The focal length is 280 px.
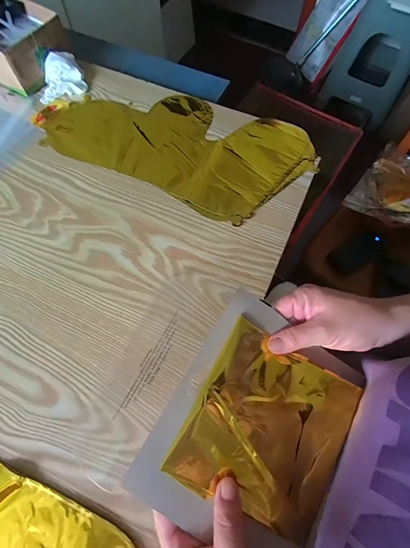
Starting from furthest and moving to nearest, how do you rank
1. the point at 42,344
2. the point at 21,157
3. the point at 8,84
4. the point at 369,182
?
1. the point at 369,182
2. the point at 8,84
3. the point at 21,157
4. the point at 42,344

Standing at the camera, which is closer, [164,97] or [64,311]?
[64,311]

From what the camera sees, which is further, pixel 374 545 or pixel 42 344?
pixel 42 344

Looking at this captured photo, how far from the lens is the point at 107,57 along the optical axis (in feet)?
1.802

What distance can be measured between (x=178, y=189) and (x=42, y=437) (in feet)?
1.130

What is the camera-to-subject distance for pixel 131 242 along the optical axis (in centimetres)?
38.4

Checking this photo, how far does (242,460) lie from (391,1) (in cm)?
174.0

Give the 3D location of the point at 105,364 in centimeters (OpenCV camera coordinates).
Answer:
(-11.4, 10.3, 32.1)

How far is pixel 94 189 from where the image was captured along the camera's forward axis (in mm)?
420

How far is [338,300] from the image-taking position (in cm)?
26.6

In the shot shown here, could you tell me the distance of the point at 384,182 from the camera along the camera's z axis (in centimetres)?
76.2

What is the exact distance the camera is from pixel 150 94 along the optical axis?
497mm

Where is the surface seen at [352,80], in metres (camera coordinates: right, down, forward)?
(0.775, -1.012, 1.484)

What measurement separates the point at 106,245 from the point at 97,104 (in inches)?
11.00

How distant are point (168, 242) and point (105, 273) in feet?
0.299

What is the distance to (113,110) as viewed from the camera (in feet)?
1.564

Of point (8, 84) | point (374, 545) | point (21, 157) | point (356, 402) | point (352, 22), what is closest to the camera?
point (374, 545)

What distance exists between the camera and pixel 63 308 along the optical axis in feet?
1.141

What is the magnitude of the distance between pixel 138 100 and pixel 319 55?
160.1 centimetres

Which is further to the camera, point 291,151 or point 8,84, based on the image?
point 8,84

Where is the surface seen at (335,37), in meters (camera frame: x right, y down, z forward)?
(0.674, -1.223, 1.461)

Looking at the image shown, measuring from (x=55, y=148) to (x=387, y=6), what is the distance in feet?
5.016

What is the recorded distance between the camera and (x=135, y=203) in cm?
41.0
